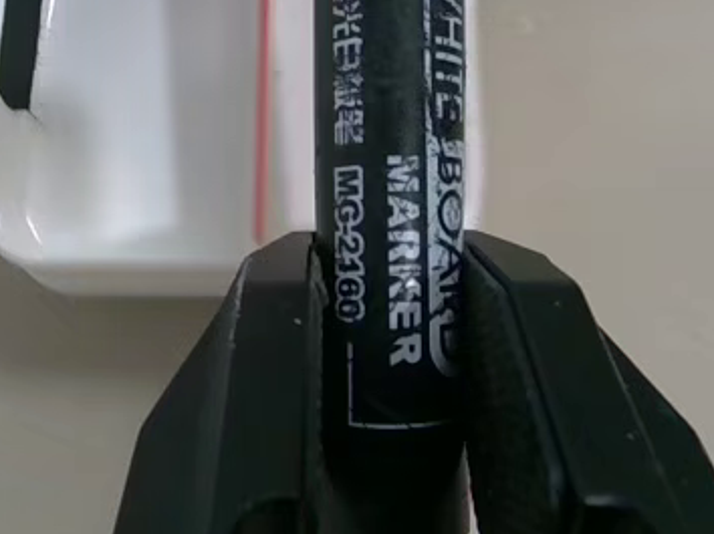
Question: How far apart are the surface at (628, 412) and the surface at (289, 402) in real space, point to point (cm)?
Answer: 2.8 cm.

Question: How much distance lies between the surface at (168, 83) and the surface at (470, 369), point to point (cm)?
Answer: 11.9 cm.

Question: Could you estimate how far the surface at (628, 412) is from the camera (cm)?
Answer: 6.6 cm.

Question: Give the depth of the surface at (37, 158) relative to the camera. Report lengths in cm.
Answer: 16.3 cm.

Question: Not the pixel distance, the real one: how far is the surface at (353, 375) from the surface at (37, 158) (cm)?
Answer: 10.6 cm.

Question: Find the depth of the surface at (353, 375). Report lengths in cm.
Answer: 8.7 cm.

